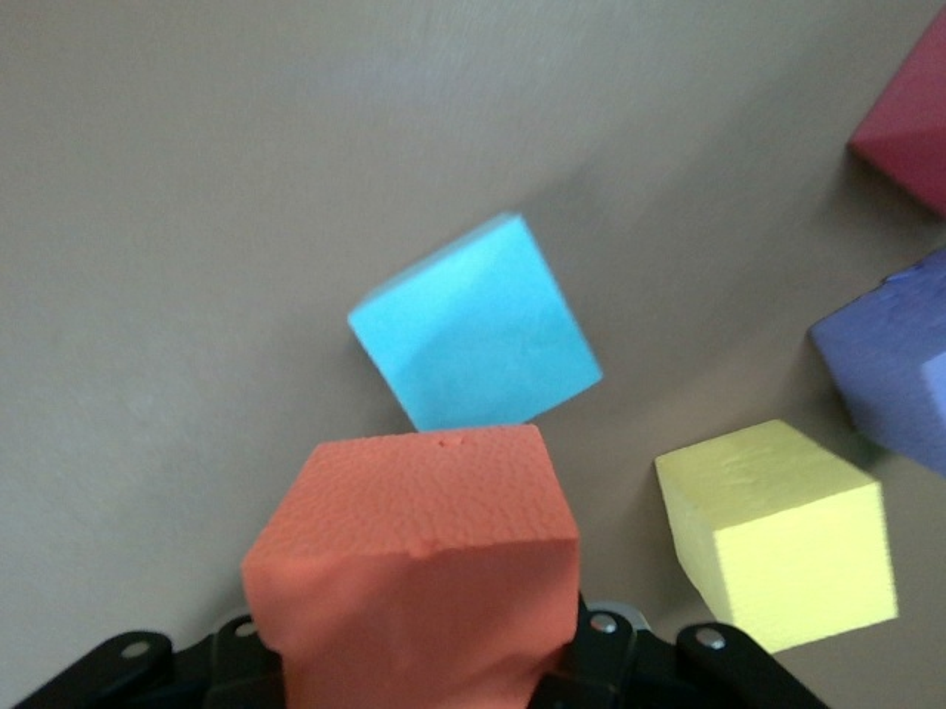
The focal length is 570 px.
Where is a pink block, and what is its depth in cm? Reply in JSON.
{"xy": [902, 136], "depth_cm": 19.8}
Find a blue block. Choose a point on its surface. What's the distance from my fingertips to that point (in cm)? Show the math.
Where the fingertips would meet: at (438, 564), depth ≈ 16.4 cm
Blue block: at (475, 340), depth ≈ 17.6 cm
Forward = object depth - fingertip depth = 17.6 - 16.4 = 1.2 cm
Right of the fingertips ≈ 1.0 cm
Down from the fingertips ≈ -6.5 cm
Total distance = sqrt(forward^2 + right^2 + down^2) = sqrt(1.2^2 + 1.0^2 + (-6.5)^2) = 6.7 cm
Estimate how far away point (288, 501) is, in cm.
11.9
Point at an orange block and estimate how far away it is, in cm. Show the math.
Location: (411, 569)
Edges: (243, 567), (577, 567)
Size in the image = 577 - 243 = 334 px
True size ≈ 5.8 cm
Distance from the camera = focal length * true size / size in the image = 570 * 5.8 / 334 = 9.9 cm
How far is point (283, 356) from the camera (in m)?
0.235
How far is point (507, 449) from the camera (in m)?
0.139
